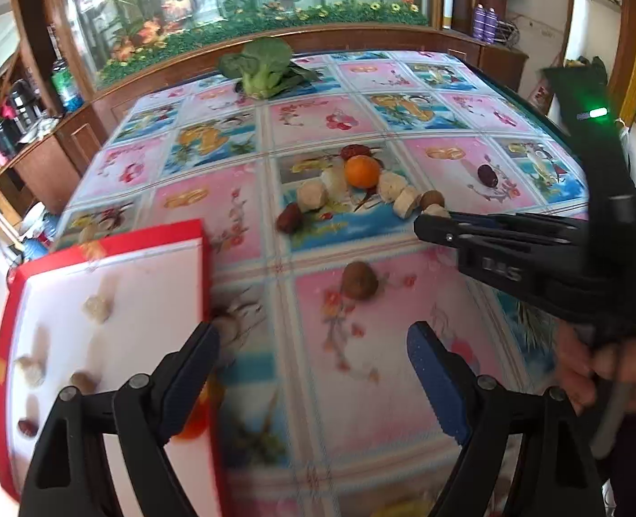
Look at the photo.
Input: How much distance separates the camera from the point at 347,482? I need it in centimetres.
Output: about 11.8 centimeters
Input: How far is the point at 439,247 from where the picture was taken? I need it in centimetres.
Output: about 20.4 centimeters
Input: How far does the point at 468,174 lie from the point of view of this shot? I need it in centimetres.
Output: about 25.3 centimeters
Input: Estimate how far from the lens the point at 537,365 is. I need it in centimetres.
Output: about 14.0 centimeters
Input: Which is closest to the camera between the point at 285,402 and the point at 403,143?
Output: the point at 285,402
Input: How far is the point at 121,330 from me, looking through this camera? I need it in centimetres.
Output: about 16.9 centimeters
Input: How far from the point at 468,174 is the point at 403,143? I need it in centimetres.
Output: about 8.1 centimeters
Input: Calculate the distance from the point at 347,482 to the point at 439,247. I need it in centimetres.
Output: about 17.8 centimeters
